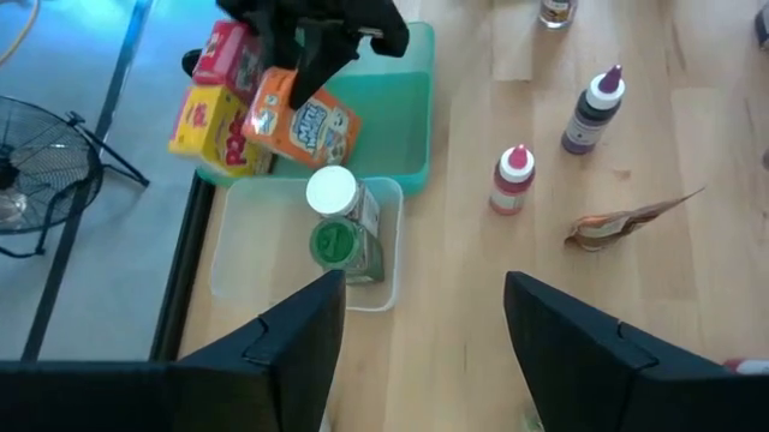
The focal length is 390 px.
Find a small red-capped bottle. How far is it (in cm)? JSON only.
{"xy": [513, 169], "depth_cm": 32.3}
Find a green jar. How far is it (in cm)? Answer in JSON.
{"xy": [345, 250], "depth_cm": 31.7}
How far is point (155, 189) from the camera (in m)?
1.557
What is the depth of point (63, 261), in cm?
153.9
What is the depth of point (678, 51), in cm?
42.7
